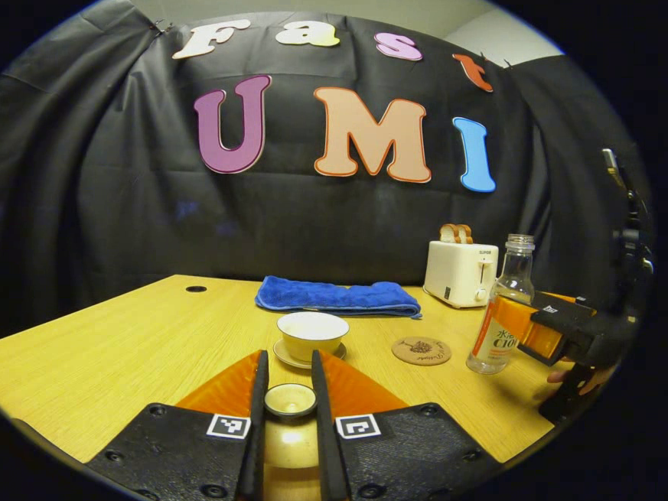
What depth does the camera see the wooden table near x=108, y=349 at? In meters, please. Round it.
0.19 meters
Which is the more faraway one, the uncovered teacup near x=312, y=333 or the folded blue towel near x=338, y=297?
The folded blue towel
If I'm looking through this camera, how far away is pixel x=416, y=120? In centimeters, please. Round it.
61 centimeters
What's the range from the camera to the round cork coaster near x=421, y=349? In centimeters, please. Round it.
31 centimeters
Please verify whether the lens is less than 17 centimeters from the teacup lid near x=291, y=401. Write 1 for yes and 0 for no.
1
